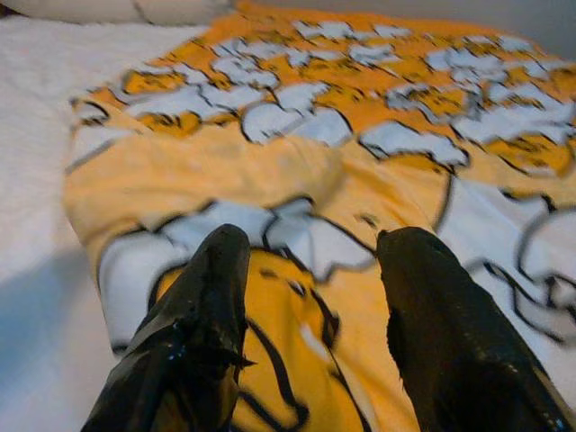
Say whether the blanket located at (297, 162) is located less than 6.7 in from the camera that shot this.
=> No
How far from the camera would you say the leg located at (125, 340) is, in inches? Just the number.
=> Not visible
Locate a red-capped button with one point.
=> Not found
